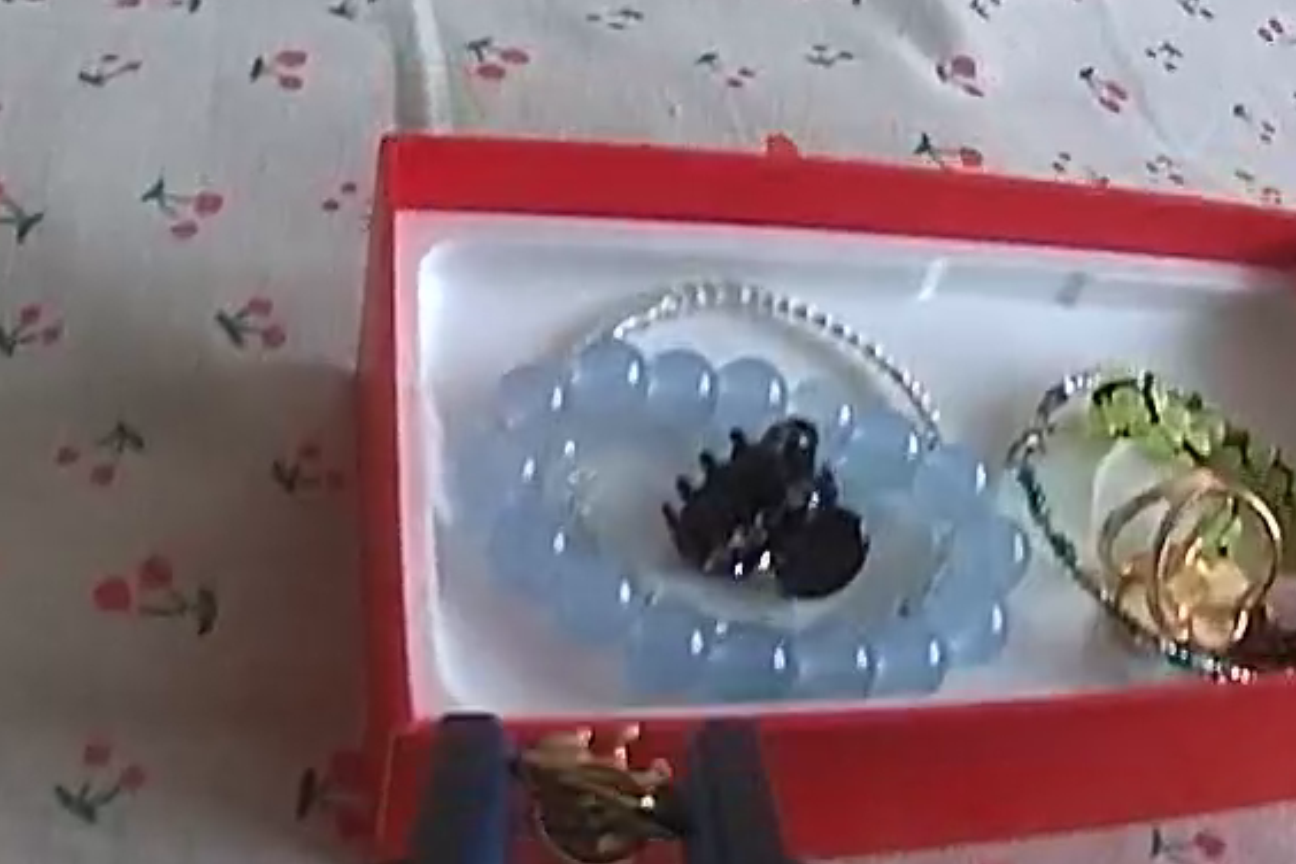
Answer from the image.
Question: How wide do my fingers need to spread to hold the black charm at (745, 515)?
Answer: About 2.2 centimeters.

Question: Straight-line distance, the black charm at (745, 515) to the red jewelry box at (1014, 288)?
Answer: About 7.7 centimeters.

Question: Which is nearer to the camera, would you say: the red jewelry box or the black charm at (745, 515)?
Answer: The black charm.

